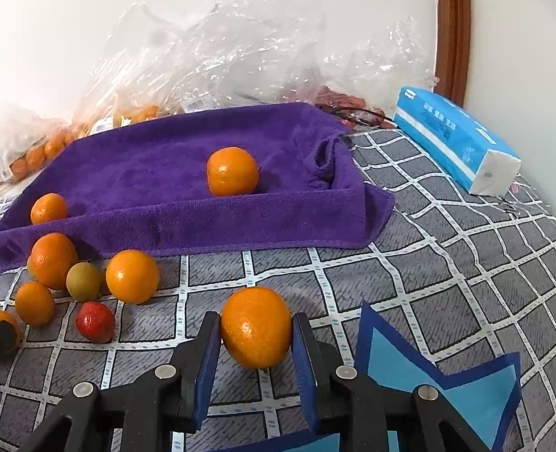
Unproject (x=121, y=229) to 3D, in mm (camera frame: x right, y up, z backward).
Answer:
(-103, -1, -162)

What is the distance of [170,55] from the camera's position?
1.114ft

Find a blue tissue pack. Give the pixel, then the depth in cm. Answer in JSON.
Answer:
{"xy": [456, 138], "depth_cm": 22.5}

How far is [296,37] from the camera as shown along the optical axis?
0.270m

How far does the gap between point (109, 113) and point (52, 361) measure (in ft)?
1.240

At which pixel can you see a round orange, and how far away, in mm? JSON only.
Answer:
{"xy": [256, 327], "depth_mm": 98}

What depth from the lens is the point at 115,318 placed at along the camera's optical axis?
5.45 inches

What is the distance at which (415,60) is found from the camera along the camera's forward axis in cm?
33.8

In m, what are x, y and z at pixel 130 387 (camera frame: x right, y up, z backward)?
(-0.040, -0.044, -0.058)

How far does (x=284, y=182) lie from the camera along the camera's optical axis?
0.236 metres

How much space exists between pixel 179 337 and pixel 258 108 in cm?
27.7

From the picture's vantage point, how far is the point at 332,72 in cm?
39.4

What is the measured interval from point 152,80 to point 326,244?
366 mm

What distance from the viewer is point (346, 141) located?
0.974 feet

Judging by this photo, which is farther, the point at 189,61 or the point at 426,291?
the point at 189,61

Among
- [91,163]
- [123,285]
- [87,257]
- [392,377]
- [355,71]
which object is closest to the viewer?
[392,377]

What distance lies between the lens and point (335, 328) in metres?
0.134

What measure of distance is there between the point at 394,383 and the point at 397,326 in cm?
3.3
